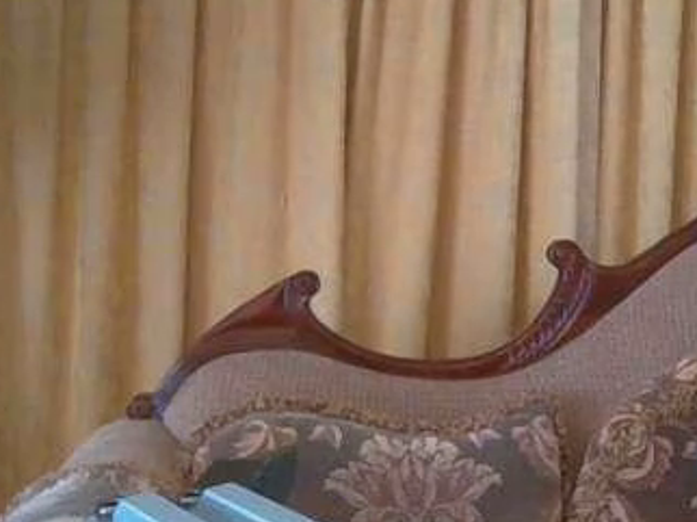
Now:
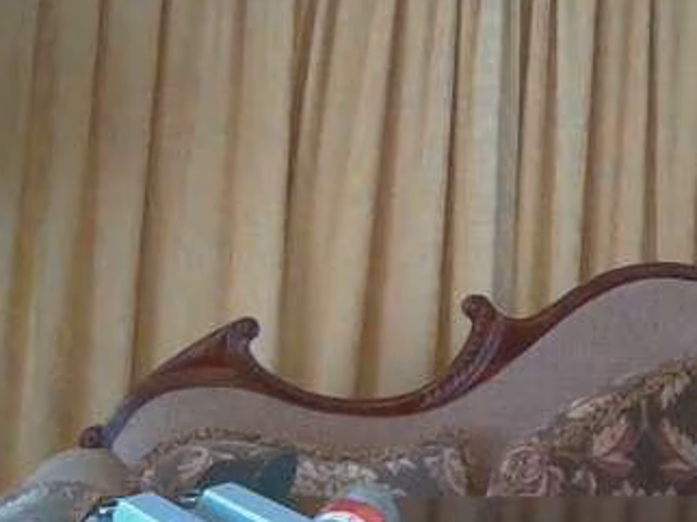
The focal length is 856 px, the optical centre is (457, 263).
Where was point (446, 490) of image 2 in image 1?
[538, 465]
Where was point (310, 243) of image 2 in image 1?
[372, 186]
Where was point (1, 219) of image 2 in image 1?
[38, 168]
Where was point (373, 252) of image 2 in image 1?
[441, 194]
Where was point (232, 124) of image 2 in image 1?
[283, 55]
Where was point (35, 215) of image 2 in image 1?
[74, 162]
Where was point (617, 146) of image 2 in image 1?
out of view
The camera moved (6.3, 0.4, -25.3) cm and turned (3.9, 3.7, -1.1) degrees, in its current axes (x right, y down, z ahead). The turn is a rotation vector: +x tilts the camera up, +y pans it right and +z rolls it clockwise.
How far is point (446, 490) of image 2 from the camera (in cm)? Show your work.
In image 1: (538, 465)
Lens distortion: small
Without the rotation = (538, 465) rotated by (-3.9, -3.7, 1.1) degrees = (479, 528)
Disparity in y = 528 - 490 = 38 px
Pixels from centre = 528 - 263 = 265 px
Depth = (focal length * move down - pixels from centre * move ahead) / disparity = (856 * 0.4 - 265 * (-25.3)) / 38 = (342.4 - (-6704.5)) / 38 = 7046.9 / 38 = 185.4 cm
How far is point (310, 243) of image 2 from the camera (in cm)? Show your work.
In image 1: (372, 186)
Lens distortion: small
Without the rotation = (372, 186) rotated by (-3.9, -3.7, 1.1) degrees = (317, 242)
Disparity in x = 317 - 310 = 7 px, too small to triangulate
Depth by eye ≈ 257.4 cm
